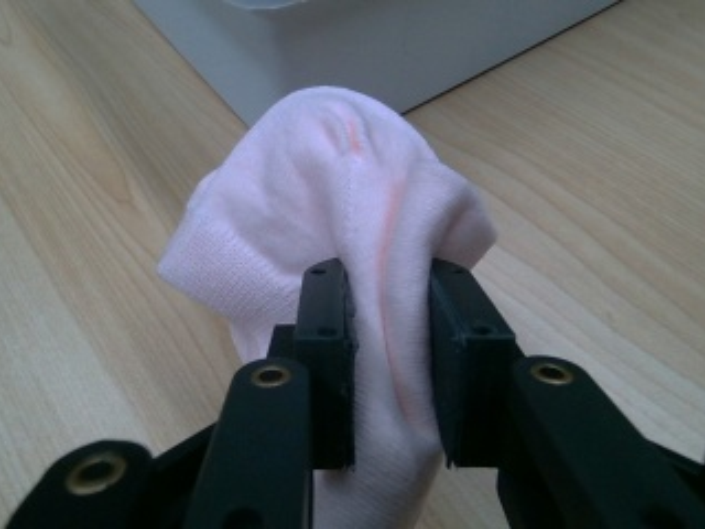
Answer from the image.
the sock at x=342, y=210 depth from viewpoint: 9.9 centimeters
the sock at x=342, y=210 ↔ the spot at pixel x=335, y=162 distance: 1.3 centimeters
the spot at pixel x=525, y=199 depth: 19.5 centimeters
